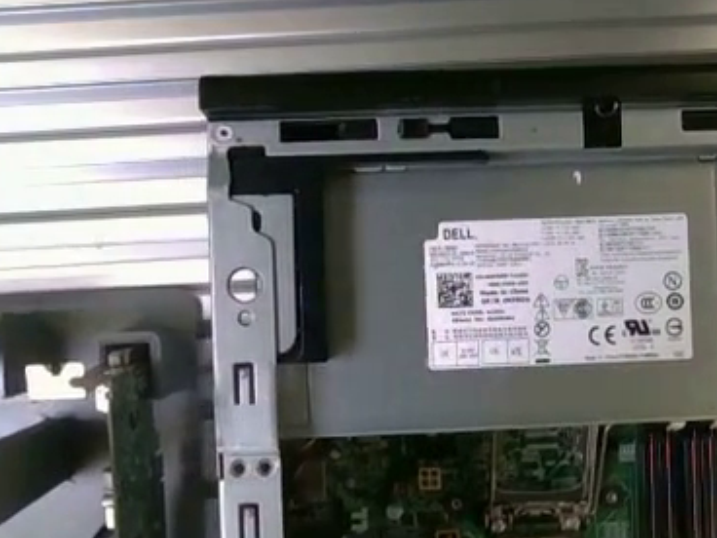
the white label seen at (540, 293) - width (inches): 1.7
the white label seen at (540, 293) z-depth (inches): 8.8
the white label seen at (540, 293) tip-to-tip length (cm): 7.7
